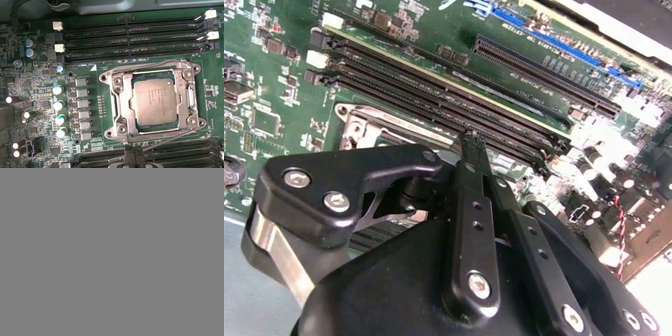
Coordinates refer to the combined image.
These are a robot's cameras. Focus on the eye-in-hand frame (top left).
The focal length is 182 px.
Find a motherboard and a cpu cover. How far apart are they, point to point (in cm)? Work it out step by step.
Motherboard: pixel (30, 100), depth: about 17.5 cm
Cpu cover: pixel (121, 100), depth: about 17.4 cm
Gap in the image plane: about 8.9 cm
Depth gap = 17.5 - 17.4 = 0.1 cm
Distance = sqrt(gap in the image plane^2 + depth gap^2) = sqrt(8.9^2 + 0.1^2) = 8.9 cm
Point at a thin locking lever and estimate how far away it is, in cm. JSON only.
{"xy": [169, 139], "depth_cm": 18.0}
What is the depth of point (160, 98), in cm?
17.3
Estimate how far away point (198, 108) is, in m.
0.18
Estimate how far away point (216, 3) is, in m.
0.18
